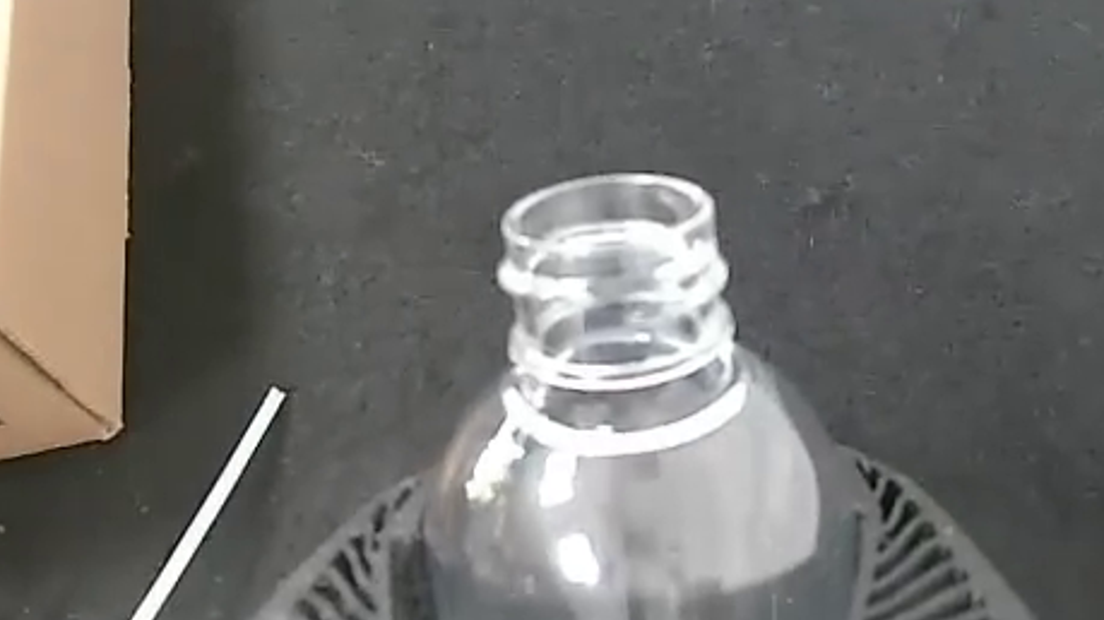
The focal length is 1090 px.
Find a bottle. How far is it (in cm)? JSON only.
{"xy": [645, 508], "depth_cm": 11.0}
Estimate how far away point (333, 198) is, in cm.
25.1
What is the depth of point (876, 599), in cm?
10.6
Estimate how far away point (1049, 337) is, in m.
0.225
